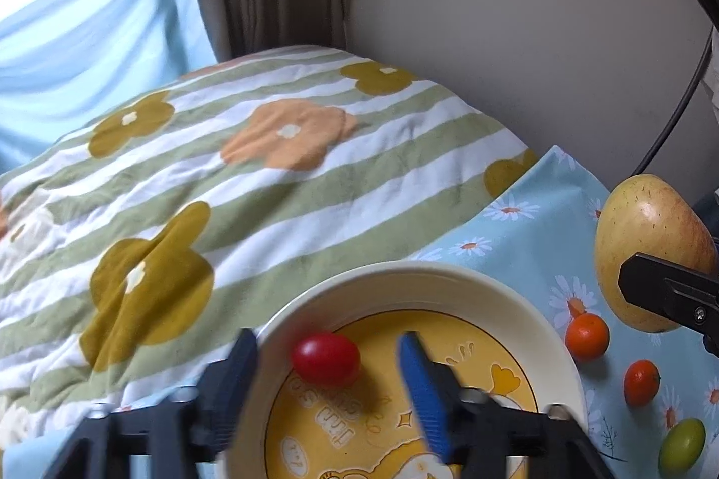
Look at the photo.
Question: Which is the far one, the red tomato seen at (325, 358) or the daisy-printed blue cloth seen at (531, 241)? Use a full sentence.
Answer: Of the red tomato seen at (325, 358) and the daisy-printed blue cloth seen at (531, 241), the more distant from the viewpoint is the daisy-printed blue cloth.

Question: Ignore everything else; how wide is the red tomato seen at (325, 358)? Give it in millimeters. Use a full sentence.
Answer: The red tomato seen at (325, 358) has a width of 35 mm.

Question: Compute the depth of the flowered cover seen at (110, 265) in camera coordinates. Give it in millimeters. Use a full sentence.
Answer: From the lens, the flowered cover seen at (110, 265) is about 421 mm away.

